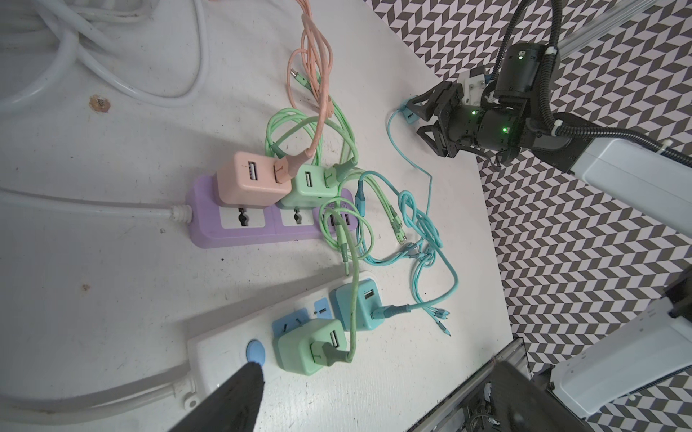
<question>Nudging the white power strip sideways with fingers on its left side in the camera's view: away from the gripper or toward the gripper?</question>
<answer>toward the gripper</answer>
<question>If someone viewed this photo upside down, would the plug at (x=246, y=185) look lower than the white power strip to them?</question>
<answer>yes</answer>
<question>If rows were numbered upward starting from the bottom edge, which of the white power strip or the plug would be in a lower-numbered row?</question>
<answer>the white power strip</answer>
